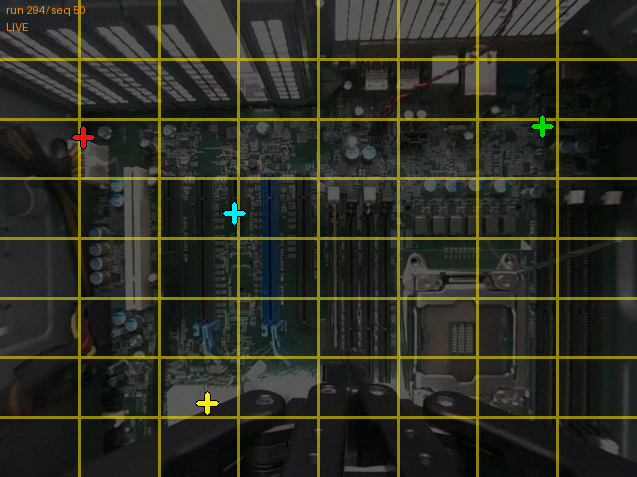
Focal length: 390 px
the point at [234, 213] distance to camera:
24 centimeters.
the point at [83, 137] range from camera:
25 centimeters.
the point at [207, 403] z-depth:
24 centimeters.
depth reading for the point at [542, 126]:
23 centimeters.
